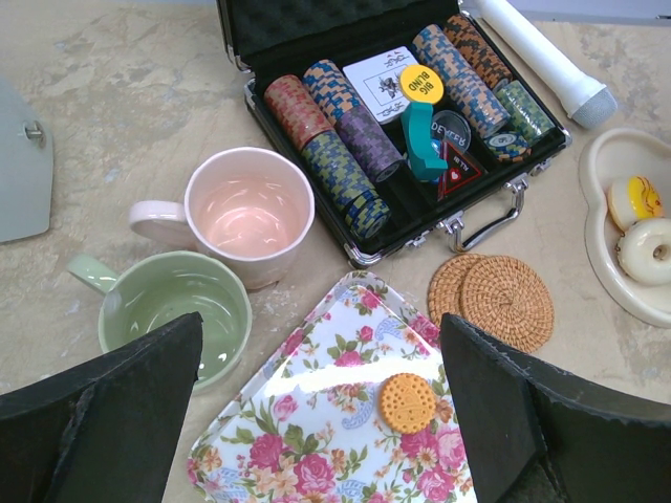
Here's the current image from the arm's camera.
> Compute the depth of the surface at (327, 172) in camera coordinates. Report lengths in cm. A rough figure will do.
Roughly 36 cm.
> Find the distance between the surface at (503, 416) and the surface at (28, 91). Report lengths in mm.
Roughly 456 mm.
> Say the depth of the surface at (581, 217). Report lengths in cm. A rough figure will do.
Roughly 46 cm.
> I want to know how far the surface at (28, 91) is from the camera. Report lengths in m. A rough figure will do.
Roughly 0.36 m.
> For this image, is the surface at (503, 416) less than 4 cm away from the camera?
No.
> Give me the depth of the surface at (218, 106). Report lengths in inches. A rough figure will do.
Roughly 16 in.
